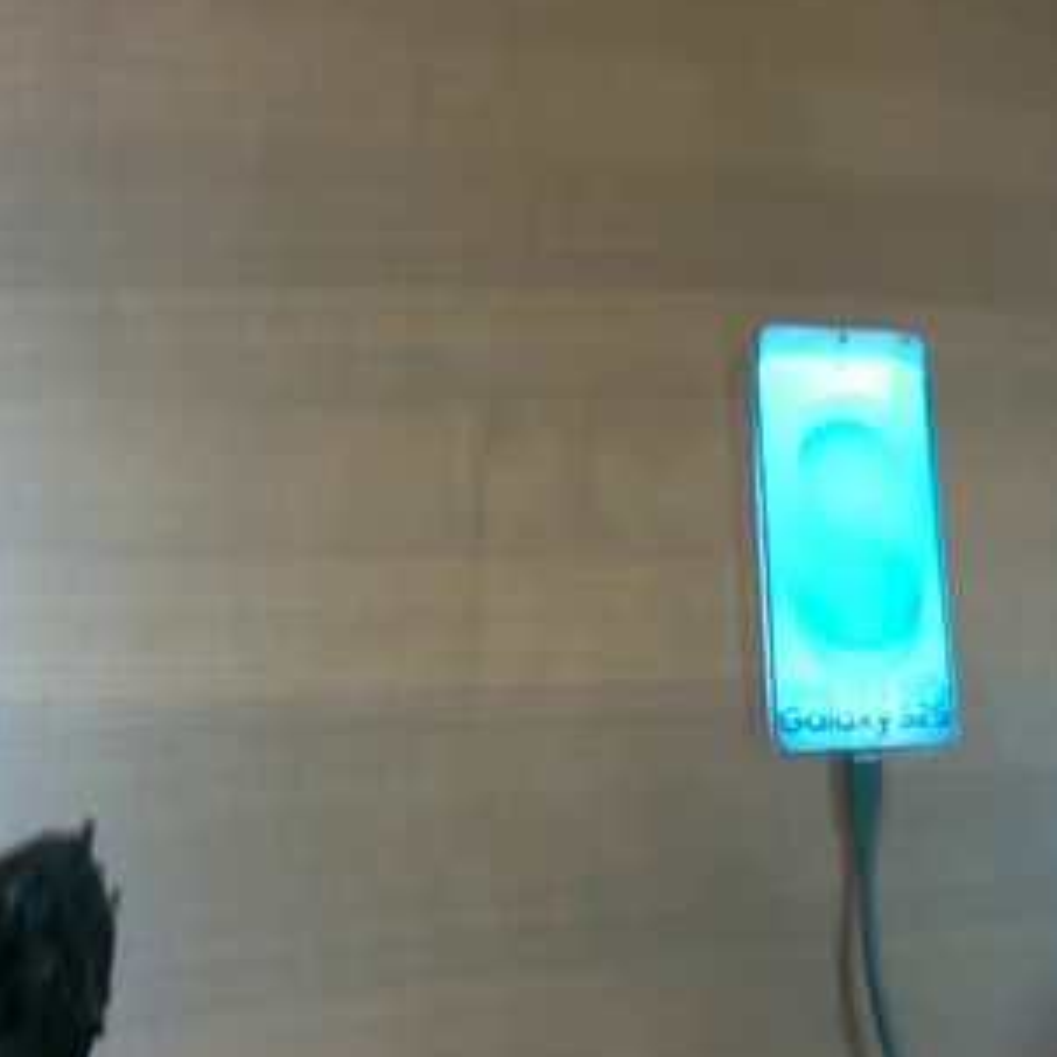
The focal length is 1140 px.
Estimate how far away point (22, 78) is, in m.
0.38
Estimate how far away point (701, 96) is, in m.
0.44
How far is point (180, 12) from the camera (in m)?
0.39
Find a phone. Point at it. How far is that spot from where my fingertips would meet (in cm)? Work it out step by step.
Where the fingertips would meet: pixel (648, 902), depth ~ 9.5 cm
Phone: pixel (848, 498), depth ~ 41.1 cm
Forward = object depth - fingertip depth = 41.1 - 9.5 = 31.6 cm
Right of the fingertips ~ 6.9 cm
Down from the fingertips ~ -3.4 cm
Straight-line distance = sqrt(forward**2 + right**2 + down**2) = sqrt(31.6**2 + 6.9**2 + (-3.4)**2) = 32.5 cm
